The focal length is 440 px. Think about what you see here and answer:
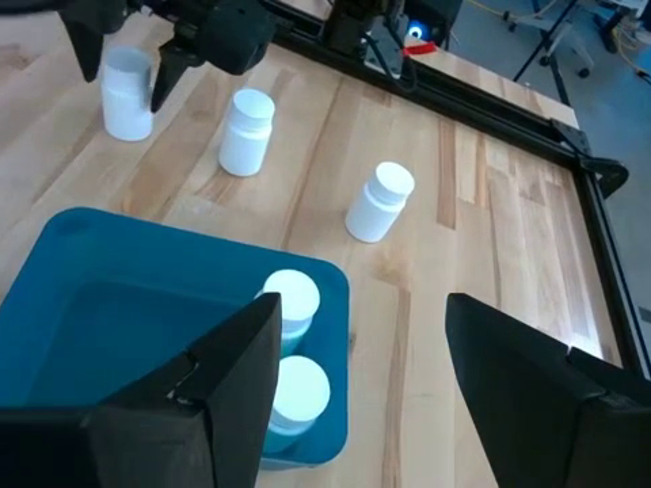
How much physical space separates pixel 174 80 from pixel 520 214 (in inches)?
15.64

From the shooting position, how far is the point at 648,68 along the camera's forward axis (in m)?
3.66

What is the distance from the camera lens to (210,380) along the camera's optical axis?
63 mm

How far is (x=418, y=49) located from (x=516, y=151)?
195mm

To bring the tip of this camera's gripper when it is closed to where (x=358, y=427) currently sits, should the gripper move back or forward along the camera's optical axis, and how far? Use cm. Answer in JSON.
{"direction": "forward", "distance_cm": 20.1}

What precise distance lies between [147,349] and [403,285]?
0.22 metres

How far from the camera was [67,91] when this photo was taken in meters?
0.41

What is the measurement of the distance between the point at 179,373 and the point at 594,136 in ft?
10.51

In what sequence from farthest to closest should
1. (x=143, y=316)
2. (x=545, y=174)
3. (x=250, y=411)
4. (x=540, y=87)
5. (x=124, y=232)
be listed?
(x=540, y=87), (x=545, y=174), (x=143, y=316), (x=124, y=232), (x=250, y=411)

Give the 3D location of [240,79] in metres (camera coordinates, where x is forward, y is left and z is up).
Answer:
(0.499, 0.096, 0.186)

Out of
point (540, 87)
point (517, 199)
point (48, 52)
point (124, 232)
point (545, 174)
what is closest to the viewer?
point (124, 232)

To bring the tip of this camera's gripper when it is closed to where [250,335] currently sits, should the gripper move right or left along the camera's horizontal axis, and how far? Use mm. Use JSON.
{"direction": "left", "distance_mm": 26}

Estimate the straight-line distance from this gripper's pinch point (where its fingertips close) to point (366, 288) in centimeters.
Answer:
27.7

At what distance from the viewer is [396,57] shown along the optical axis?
0.58 meters

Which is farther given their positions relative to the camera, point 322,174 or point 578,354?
point 322,174

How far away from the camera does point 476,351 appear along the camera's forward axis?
91 millimetres

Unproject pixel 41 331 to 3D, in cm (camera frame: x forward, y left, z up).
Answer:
(26.6, 17.0, -5.2)

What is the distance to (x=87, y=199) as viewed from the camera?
1.143ft

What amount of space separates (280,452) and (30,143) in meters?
0.32

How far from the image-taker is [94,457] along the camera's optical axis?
35 millimetres

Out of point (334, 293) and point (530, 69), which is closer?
point (334, 293)

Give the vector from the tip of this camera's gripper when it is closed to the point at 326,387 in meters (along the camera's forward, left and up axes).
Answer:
(0.135, 0.012, -0.061)

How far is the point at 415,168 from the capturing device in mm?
504

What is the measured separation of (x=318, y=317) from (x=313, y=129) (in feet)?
0.86

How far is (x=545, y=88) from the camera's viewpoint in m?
2.87

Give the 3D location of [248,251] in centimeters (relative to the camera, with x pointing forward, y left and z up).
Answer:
(29.1, 5.0, -0.5)

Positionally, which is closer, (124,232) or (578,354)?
(578,354)
